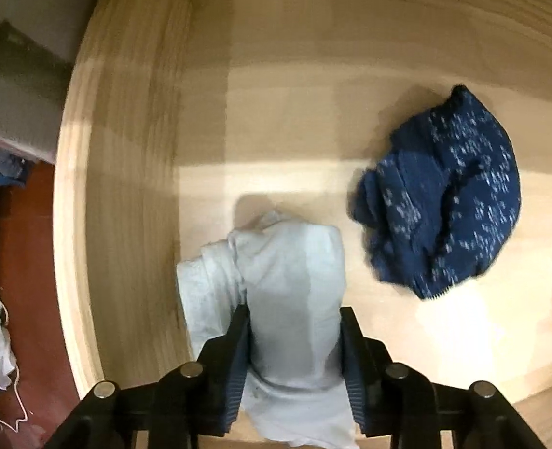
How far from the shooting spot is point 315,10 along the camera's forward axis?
0.146 metres

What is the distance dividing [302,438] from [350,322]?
0.056 meters

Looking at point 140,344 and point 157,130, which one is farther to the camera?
point 157,130

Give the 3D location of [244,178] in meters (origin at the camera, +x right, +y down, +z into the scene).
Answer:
(-0.016, -0.023, 0.147)

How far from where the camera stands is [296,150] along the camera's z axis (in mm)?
146

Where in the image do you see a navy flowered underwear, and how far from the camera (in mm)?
[444, 201], 117 mm

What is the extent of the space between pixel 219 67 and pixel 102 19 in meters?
0.079

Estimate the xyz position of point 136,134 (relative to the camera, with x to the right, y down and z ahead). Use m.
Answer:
(-0.059, -0.038, 0.111)

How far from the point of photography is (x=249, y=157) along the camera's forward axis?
0.147 m

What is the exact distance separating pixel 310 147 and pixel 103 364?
13.2 cm

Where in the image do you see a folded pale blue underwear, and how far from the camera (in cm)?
(289,259), 10.6 cm

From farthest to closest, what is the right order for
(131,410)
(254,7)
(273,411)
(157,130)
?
1. (254,7)
2. (157,130)
3. (273,411)
4. (131,410)

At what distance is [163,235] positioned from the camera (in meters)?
0.136

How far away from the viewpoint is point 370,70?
14.3cm

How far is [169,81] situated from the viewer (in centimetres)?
13.6

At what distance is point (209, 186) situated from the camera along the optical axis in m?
0.148

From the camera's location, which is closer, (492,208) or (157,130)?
(492,208)

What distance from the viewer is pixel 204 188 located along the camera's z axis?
14.8cm

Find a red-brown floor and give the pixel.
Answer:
(29, 249)

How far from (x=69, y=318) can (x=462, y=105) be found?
0.182 meters

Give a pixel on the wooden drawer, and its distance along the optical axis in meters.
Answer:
[120,191], 0.101 meters
